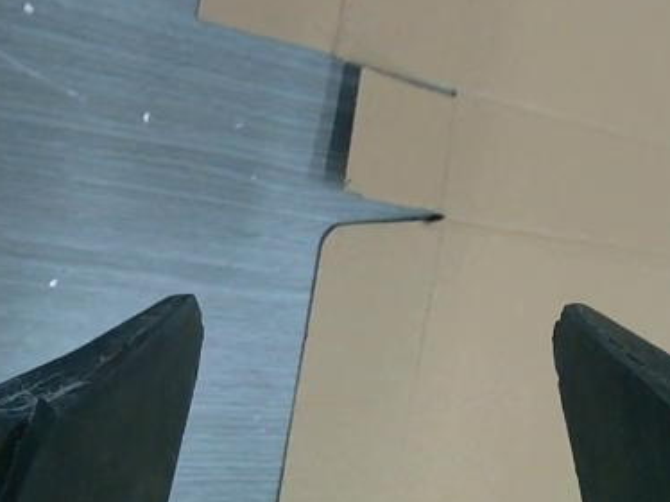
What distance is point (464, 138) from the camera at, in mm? 333 mm.
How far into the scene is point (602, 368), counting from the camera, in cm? Depth: 11.4 cm.
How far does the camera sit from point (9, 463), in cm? I'd estimate 7.8 cm.
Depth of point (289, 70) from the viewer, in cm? I'd estimate 29.6 cm.
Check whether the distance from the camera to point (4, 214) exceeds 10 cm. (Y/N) Y
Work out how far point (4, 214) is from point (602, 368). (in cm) That's roughly 22.7 cm.
